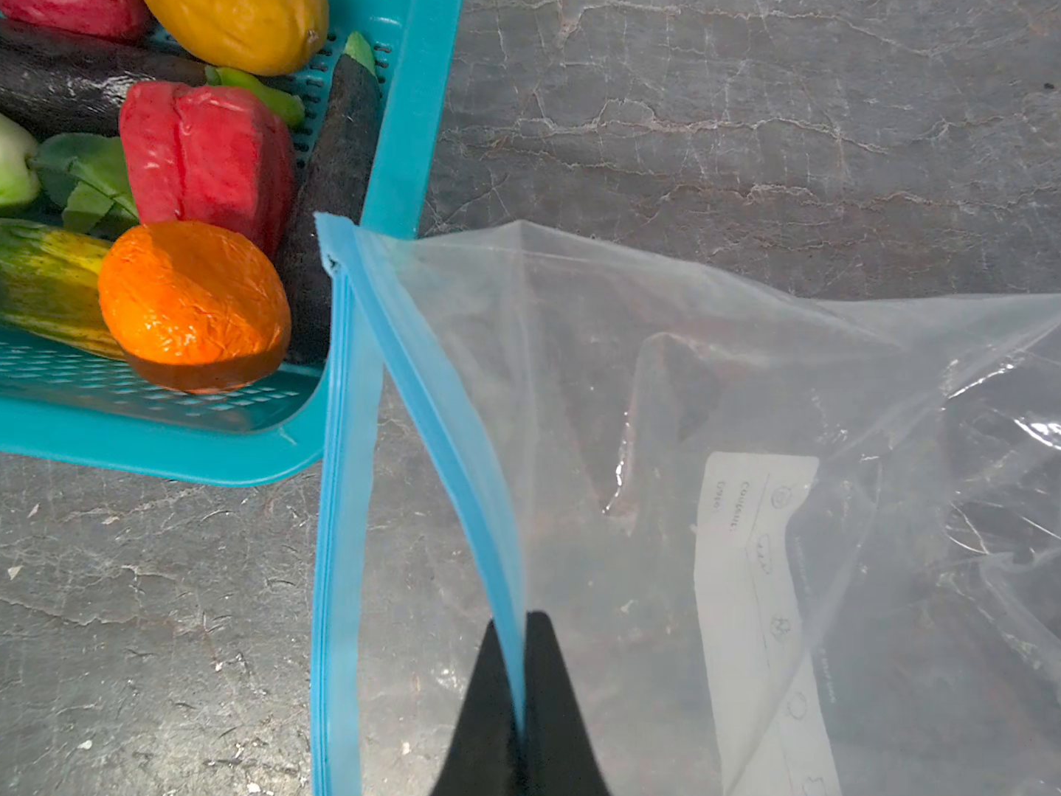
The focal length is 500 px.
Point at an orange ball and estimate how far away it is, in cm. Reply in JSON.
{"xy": [196, 315], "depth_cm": 15.9}
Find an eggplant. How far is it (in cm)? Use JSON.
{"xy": [58, 78], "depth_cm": 21.7}
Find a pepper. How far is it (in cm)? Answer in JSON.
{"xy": [206, 142], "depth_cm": 19.2}
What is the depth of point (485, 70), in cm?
27.5
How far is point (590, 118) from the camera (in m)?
0.276
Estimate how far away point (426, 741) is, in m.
0.217
